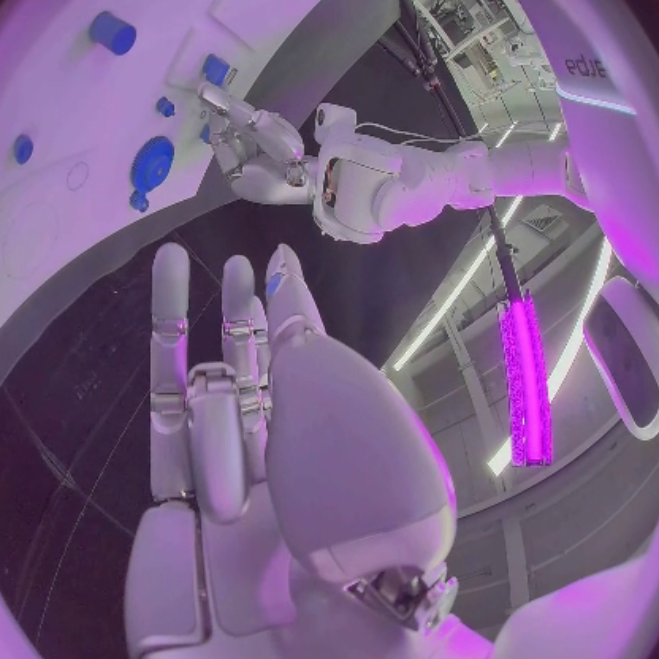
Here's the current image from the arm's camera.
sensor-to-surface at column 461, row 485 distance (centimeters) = 220.9
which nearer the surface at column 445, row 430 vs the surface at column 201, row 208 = surface at column 201, row 208
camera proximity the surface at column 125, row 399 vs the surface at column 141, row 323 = surface at column 125, row 399
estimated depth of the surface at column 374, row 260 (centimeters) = 123.2
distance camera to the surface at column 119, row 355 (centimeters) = 51.6
